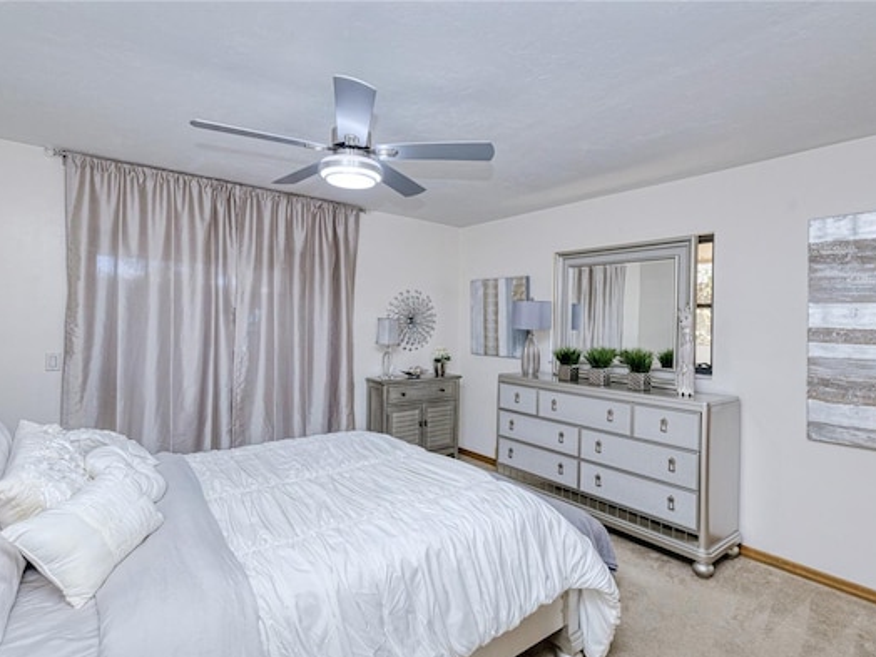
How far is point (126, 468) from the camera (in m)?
1.87
